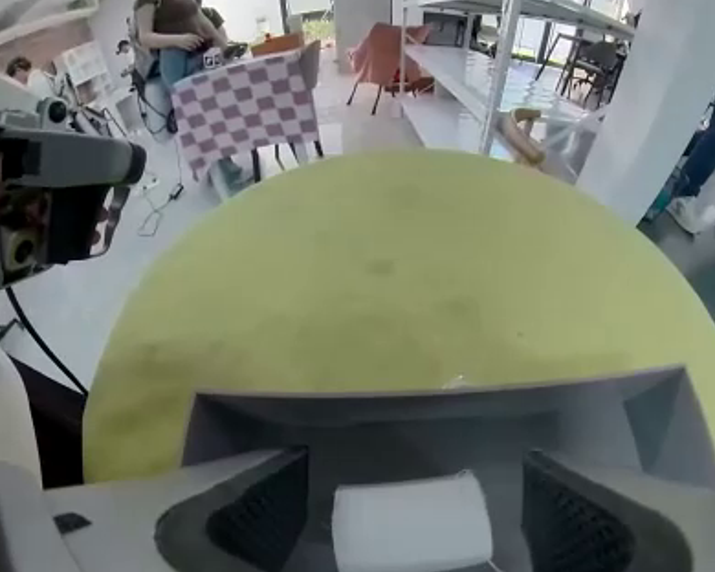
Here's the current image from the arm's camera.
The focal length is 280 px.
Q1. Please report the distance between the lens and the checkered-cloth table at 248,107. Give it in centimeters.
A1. 130 centimeters

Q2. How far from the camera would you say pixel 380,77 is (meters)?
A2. 2.50 meters

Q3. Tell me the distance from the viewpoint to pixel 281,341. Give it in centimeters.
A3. 20 centimeters

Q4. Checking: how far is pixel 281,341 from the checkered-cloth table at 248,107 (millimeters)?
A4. 1539 millimeters

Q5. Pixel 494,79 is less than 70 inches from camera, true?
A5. Yes

